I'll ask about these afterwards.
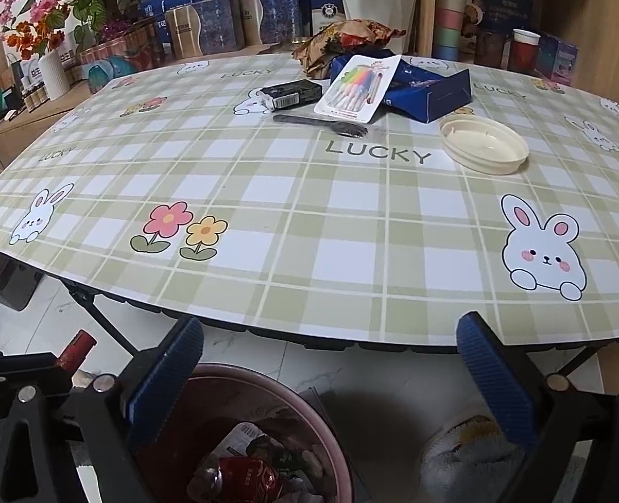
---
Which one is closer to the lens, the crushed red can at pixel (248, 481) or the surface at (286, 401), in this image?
the surface at (286, 401)
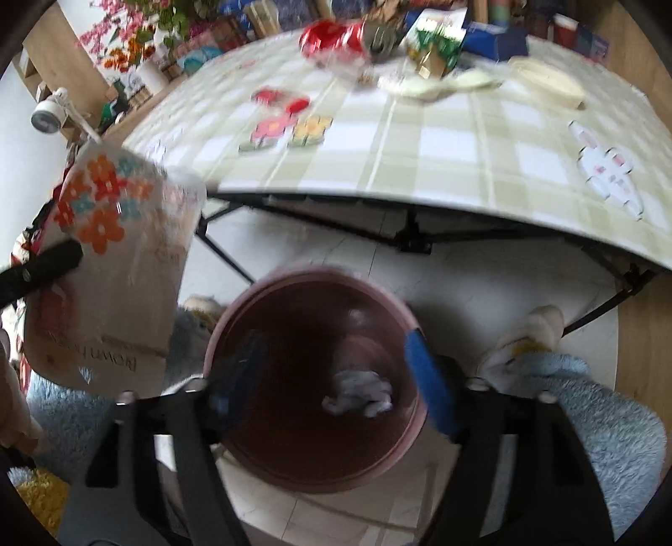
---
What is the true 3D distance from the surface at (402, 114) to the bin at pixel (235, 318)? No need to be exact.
roughly 290 mm
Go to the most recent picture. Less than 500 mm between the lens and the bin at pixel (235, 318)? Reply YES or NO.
YES
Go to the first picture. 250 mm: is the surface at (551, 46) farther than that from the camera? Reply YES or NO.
YES
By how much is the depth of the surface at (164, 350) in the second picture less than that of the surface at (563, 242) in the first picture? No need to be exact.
45 mm
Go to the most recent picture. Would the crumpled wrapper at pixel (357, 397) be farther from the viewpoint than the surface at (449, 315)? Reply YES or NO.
NO
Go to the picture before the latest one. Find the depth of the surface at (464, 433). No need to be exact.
roughly 377 mm
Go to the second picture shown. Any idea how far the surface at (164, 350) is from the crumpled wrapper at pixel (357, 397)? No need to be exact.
roughly 346 mm
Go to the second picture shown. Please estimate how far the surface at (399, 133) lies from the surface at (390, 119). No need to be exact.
roughly 20 mm
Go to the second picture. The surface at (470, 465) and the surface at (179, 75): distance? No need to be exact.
roughly 1536 mm
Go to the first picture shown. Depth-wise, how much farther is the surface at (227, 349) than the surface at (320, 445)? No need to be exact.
roughly 424 mm
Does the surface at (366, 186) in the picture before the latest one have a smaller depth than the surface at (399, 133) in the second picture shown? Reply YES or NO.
NO
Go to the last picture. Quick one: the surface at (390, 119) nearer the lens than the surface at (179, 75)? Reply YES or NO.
YES
